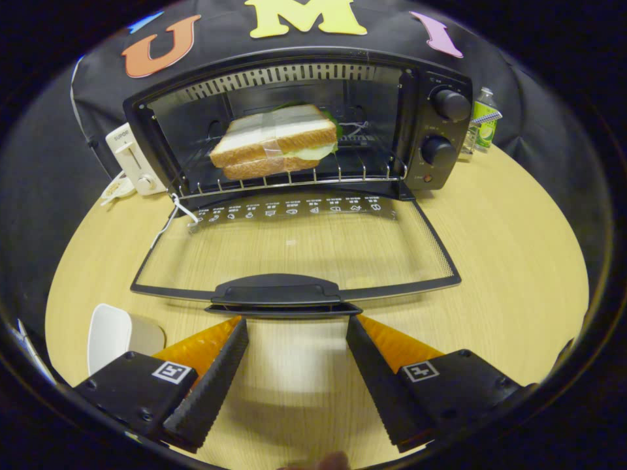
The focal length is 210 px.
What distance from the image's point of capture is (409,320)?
0.151 m

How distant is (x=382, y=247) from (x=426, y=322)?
0.091m

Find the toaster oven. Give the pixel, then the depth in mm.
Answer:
(301, 124), 160 mm

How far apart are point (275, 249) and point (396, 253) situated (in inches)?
4.48

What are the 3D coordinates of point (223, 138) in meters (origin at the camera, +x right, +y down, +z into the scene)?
(-0.083, -0.105, 0.165)

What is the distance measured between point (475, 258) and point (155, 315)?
1.142 ft

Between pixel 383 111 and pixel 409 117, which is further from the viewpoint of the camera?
pixel 383 111

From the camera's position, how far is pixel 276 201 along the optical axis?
218mm

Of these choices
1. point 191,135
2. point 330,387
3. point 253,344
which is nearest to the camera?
point 330,387

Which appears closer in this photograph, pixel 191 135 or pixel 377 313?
pixel 377 313

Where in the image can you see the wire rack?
(294,177)

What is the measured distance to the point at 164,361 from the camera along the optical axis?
0.058 m

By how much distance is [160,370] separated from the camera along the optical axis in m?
0.050

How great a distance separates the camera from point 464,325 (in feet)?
0.452

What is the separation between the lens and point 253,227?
21.0cm

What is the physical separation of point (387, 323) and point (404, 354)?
7.0 centimetres

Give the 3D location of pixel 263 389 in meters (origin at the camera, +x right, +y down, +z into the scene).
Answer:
(-0.035, 0.133, 0.112)

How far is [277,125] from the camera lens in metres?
0.166

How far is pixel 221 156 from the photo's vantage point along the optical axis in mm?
148
